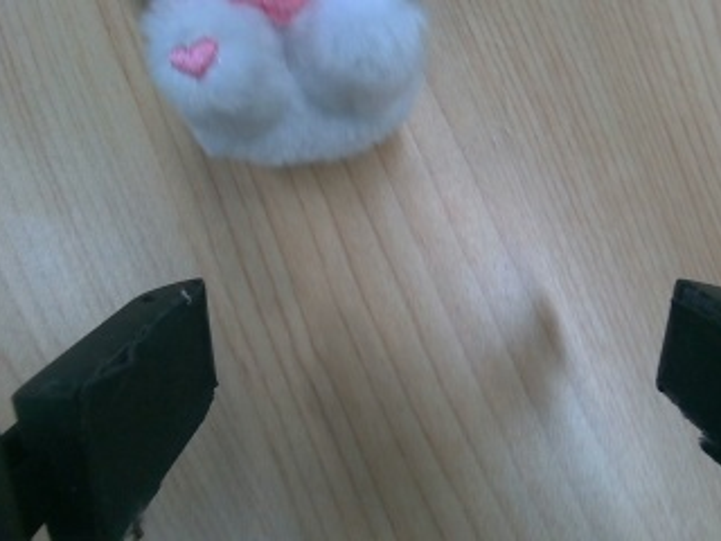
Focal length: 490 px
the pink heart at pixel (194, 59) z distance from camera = 3 in
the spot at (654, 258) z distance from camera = 5 in
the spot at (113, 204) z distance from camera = 5 in
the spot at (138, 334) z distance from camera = 3 in
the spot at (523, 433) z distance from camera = 5 in
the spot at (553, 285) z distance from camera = 5 in
